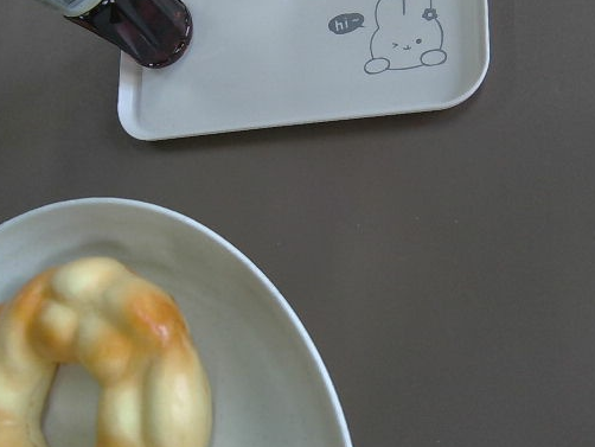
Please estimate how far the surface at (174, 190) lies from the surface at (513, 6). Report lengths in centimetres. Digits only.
29.2
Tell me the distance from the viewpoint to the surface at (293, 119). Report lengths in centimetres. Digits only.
41.5
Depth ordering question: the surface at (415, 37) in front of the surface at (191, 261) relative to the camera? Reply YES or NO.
NO
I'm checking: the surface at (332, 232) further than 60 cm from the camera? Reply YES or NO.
NO
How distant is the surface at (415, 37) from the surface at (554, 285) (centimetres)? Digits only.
19.6
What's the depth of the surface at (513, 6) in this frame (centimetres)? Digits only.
37.0
